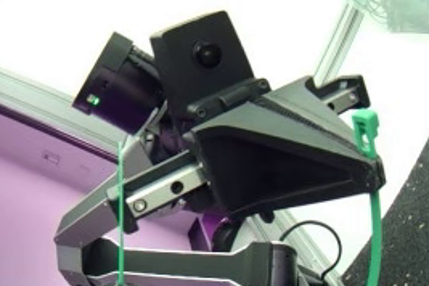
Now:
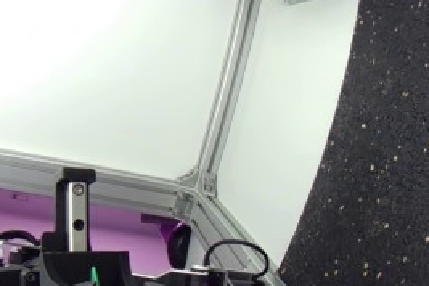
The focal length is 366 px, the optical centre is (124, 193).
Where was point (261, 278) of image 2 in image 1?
[326, 280]
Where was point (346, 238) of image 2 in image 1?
[421, 255]
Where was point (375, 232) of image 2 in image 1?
out of view
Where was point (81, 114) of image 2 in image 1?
hidden
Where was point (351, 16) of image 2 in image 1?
out of view
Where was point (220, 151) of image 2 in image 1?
hidden
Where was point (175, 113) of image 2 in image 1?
hidden
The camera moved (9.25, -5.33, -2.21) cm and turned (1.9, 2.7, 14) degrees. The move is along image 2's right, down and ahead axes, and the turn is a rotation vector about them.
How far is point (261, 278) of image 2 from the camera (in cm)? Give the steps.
Same point in image 1: (326, 280)
Lens distortion: too large to triangulate
Depth ≈ 47.7 cm
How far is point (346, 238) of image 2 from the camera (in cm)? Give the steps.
Same point in image 1: (421, 255)
Lens distortion: too large to triangulate
Depth ≈ 36.1 cm
